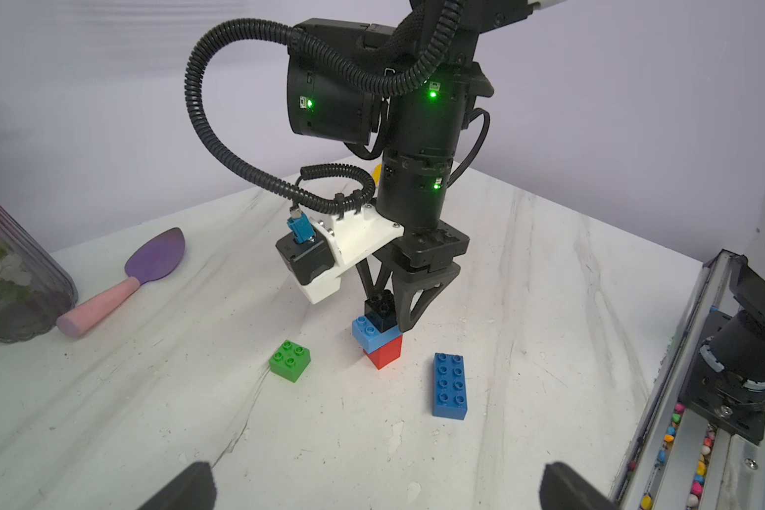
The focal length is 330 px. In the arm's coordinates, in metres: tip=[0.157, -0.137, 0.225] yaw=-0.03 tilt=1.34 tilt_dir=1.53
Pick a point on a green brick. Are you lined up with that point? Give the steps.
Green brick: pixel (290, 360)
Going straight down, the gripper lands: below the picture
Error right in the picture: about -0.093 m
Error up in the picture: about 0.196 m
Picture right, in the arm's axes = (cos(yaw), sin(yaw)) = (cos(-0.03), sin(-0.03)) = (1.000, -0.030)
Picture up, in the arm's axes = (-sin(yaw), cos(yaw)) = (0.030, 1.000)
Move = error right * picture right + error up * picture up = -0.093 * (1.000, -0.030) + 0.196 * (0.030, 1.000) = (-0.087, 0.199) m
Target = tip + move = (0.157, -0.137) + (-0.087, 0.199) = (0.070, 0.062) m
Distance to move = sqrt((-0.087)^2 + 0.199^2) = 0.217 m
Lined up (within 0.02 m)? 0.217 >= 0.02, so no
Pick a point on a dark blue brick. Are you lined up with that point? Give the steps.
Dark blue brick: pixel (450, 386)
Going straight down, the gripper lands: below the picture
Error right in the picture: about 0.080 m
Error up in the picture: about 0.172 m
Picture right, in the arm's axes = (cos(yaw), sin(yaw)) = (cos(-0.03), sin(-0.03)) = (1.000, -0.030)
Picture up, in the arm's axes = (-sin(yaw), cos(yaw)) = (0.030, 1.000)
Move = error right * picture right + error up * picture up = 0.080 * (1.000, -0.030) + 0.172 * (0.030, 1.000) = (0.085, 0.170) m
Target = tip + move = (0.157, -0.137) + (0.085, 0.170) = (0.242, 0.033) m
Distance to move = sqrt(0.085^2 + 0.170^2) = 0.190 m
Lined up (within 0.02 m)? 0.190 >= 0.02, so no
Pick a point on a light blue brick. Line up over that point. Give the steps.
Light blue brick: pixel (368, 332)
Going straight down, the gripper lands: below the picture
Error right in the picture: about -0.009 m
Error up in the picture: about 0.201 m
Picture right, in the arm's axes = (cos(yaw), sin(yaw)) = (cos(-0.03), sin(-0.03)) = (1.000, -0.030)
Picture up, in the arm's axes = (-sin(yaw), cos(yaw)) = (0.030, 1.000)
Move = error right * picture right + error up * picture up = -0.009 * (1.000, -0.030) + 0.201 * (0.030, 1.000) = (-0.003, 0.201) m
Target = tip + move = (0.157, -0.137) + (-0.003, 0.201) = (0.154, 0.064) m
Distance to move = sqrt((-0.003)^2 + 0.201^2) = 0.201 m
Already lined up (within 0.02 m)? 0.201 >= 0.02, so no
